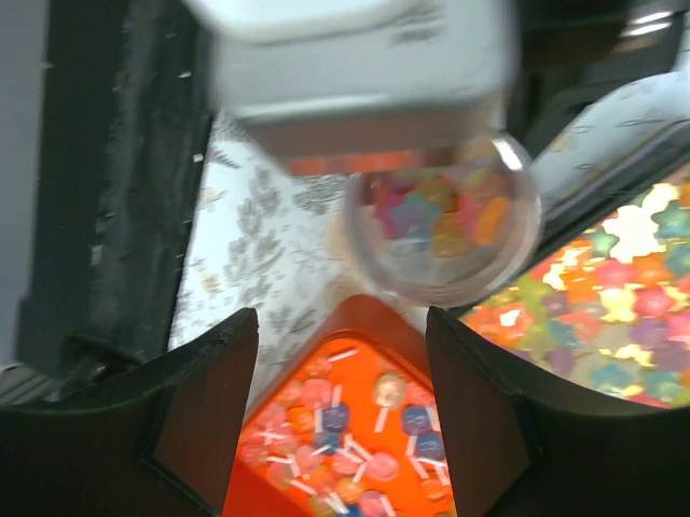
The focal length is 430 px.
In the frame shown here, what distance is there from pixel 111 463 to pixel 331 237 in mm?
221

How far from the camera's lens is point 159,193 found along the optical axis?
0.946ft

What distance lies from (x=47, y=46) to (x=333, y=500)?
0.376m

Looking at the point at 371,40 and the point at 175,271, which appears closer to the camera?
the point at 371,40

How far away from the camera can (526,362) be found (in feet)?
0.314

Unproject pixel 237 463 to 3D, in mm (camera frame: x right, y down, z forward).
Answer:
(-84, 157, 329)

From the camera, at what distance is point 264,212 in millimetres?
277

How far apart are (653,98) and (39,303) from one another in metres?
0.437

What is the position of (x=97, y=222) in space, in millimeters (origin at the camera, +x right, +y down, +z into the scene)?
(-178, -29, 302)

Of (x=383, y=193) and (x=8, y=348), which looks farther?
(x=8, y=348)

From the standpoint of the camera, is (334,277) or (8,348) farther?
(8,348)

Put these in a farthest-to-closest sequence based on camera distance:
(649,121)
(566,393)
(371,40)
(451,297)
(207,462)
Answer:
1. (649,121)
2. (451,297)
3. (207,462)
4. (566,393)
5. (371,40)

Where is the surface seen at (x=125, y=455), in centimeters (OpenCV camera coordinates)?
(-3.2, 2.8, 6.1)

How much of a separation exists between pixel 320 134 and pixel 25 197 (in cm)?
33.8

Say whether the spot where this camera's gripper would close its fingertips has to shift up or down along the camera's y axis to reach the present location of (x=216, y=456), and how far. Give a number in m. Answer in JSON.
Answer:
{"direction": "down", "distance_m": 0.028}

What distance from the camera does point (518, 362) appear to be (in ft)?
0.311

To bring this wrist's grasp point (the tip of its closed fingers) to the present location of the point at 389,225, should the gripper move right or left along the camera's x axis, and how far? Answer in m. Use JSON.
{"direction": "right", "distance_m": 0.021}

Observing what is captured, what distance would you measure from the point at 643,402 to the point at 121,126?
375 millimetres

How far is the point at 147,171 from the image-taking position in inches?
11.22

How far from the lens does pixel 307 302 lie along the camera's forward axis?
29.0 cm

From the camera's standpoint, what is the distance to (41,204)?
1.005 feet

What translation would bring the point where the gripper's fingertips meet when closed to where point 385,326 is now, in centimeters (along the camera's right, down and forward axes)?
(2.5, 1.9, 10.1)

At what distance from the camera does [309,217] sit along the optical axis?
272mm

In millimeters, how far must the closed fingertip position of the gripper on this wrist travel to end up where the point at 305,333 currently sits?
153

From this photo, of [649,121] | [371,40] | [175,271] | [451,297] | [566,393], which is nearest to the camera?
[371,40]

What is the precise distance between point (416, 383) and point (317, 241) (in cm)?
10.8

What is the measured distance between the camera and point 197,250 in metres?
0.293
